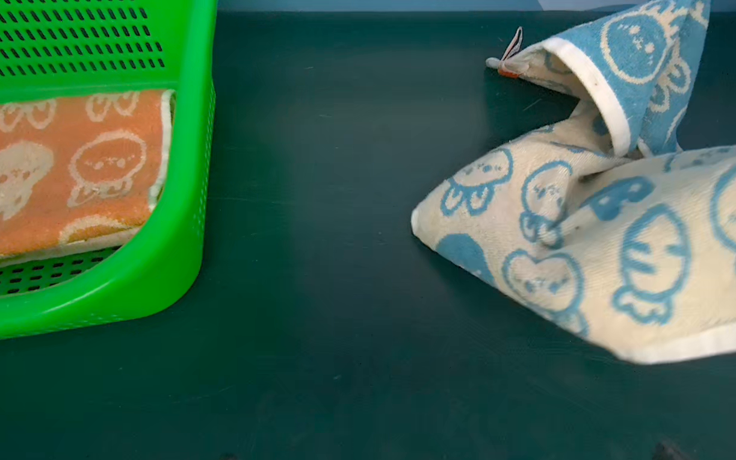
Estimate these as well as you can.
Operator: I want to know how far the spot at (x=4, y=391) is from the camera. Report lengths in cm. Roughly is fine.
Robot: 28 centimetres
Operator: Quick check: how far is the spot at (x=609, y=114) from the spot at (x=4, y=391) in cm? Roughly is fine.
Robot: 39 centimetres
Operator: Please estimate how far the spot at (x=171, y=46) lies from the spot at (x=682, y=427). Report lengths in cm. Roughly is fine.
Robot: 44 centimetres
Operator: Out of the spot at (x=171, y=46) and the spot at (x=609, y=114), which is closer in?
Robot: The spot at (x=609, y=114)
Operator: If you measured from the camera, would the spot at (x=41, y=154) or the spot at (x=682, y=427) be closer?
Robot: The spot at (x=682, y=427)
